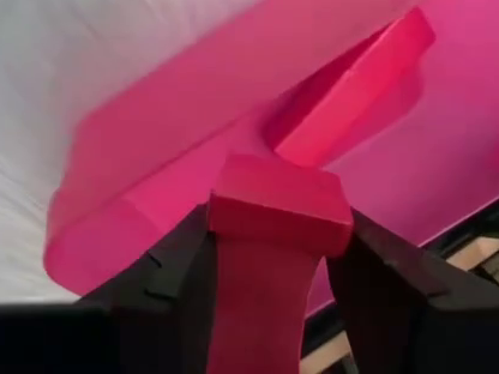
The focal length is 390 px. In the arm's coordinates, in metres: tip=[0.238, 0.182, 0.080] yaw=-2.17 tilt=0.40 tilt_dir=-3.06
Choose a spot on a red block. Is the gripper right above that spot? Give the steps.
Red block: at (275, 237)
Spot straight below the gripper: (272, 225)
Offset right in the picture ≈ -0.007 m
Offset up in the picture ≈ 0.016 m, after correcting for the viewing angle (in raw pixels, the point is below the landing spot)
Picture right, in the arm's axes = (cos(yaw), sin(yaw)) = (cos(-2.17), sin(-2.17)) = (-0.564, -0.826)
Picture up, in the arm's axes = (-sin(yaw), cos(yaw)) = (0.826, -0.564)
Move = offset right × picture right + offset up × picture up = -0.007 × (-0.564, -0.826) + 0.016 × (0.826, -0.564) = (0.017, -0.003) m
Target = tip + move = (0.238, 0.182) + (0.017, -0.003) = (0.255, 0.179) m
Length of the move = √(0.017² + (-0.003)²) = 0.017 m
Lined up (within 0.02 m)? 0.017 < 0.02, so yes
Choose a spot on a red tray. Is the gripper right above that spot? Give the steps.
Red tray: at (451, 122)
Spot straight below the gripper: (272, 225)
Offset right in the picture ≈ 0.130 m
Offset up in the picture ≈ -0.032 m, after correcting for the viewing angle (in raw pixels, the point is above the landing spot)
Picture right, in the arm's axes = (cos(yaw), sin(yaw)) = (cos(-2.17), sin(-2.17)) = (-0.564, -0.826)
Picture up, in the arm's axes = (-sin(yaw), cos(yaw)) = (0.826, -0.564)
Move = offset right × picture right + offset up × picture up = 0.130 × (-0.564, -0.826) + (-0.032) × (0.826, -0.564) = (-0.100, -0.089) m
Target = tip + move = (0.238, 0.182) + (-0.100, -0.089) = (0.138, 0.093) m
Length of the move = √((-0.100)² + (-0.089)²) = 0.134 m
Lined up (within 0.02 m)? 0.134 ≥ 0.02, so no
